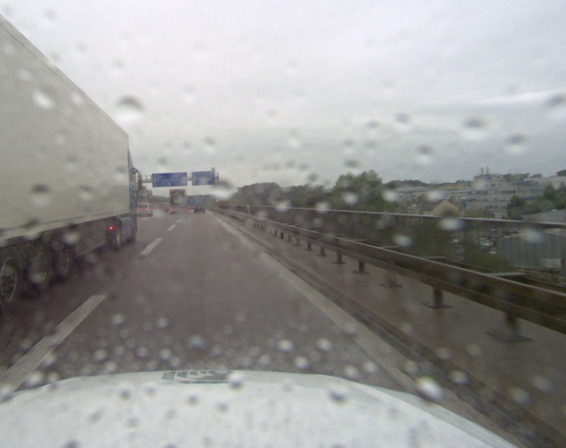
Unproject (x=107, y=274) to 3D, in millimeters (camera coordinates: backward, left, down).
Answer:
(-8518, 3591, 1017)

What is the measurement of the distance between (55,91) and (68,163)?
1392mm

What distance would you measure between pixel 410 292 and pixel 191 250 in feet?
25.4

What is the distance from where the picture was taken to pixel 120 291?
6.93m

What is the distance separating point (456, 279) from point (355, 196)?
6241 centimetres

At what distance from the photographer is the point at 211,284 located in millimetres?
7701

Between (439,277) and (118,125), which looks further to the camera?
(118,125)

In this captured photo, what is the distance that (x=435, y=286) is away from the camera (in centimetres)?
629

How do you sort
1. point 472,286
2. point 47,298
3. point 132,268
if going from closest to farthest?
point 472,286
point 47,298
point 132,268

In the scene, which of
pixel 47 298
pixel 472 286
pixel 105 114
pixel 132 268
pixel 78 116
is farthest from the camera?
pixel 105 114

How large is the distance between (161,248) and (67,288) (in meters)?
6.55

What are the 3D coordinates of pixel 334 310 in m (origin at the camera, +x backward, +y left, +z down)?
(-6.19, -0.60, 1.11)

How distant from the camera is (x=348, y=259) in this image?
32.5ft

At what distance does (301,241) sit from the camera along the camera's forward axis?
46.5 feet

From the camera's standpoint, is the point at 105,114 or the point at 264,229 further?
the point at 264,229

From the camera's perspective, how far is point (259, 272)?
9.16 meters

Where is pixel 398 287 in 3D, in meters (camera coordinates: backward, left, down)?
(-7.05, -1.59, 0.89)

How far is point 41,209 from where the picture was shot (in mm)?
6466

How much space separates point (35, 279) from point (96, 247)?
18.4 ft

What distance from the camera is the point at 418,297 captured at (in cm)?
641

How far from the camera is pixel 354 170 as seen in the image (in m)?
69.5

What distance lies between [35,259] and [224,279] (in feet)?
10.9

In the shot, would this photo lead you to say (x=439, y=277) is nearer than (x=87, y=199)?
Yes
